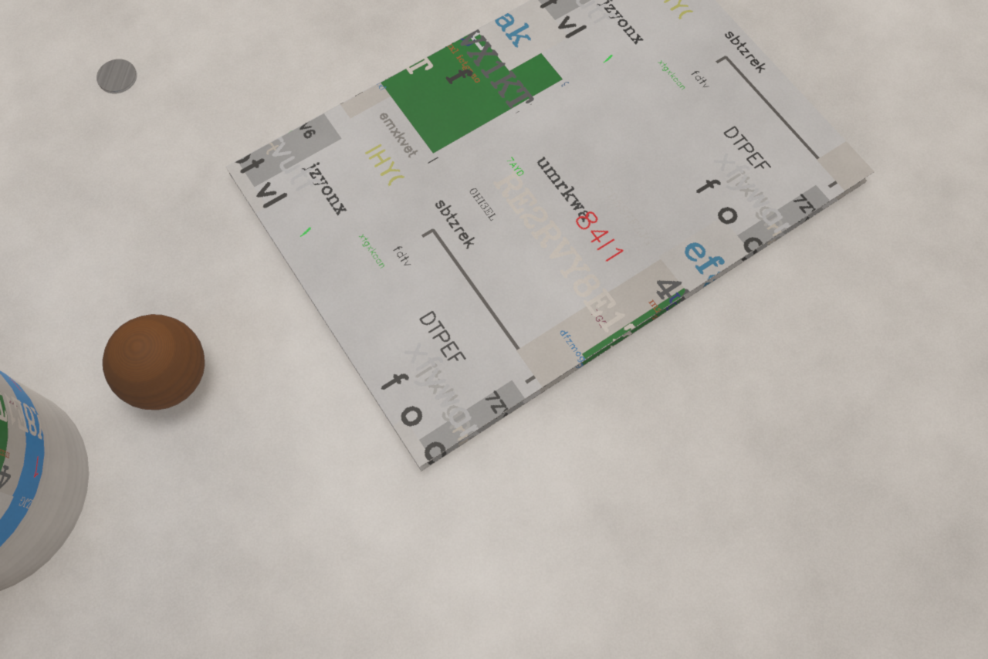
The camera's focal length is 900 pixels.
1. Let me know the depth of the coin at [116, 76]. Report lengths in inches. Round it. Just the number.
17
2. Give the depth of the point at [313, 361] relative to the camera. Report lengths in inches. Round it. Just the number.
16
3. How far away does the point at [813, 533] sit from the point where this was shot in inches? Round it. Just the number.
14
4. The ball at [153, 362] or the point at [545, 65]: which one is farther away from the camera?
point at [545, 65]
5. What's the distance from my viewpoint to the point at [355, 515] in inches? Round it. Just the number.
15
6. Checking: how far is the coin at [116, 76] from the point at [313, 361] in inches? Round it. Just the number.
7
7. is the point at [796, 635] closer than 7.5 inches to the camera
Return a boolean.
false
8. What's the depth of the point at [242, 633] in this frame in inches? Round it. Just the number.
14
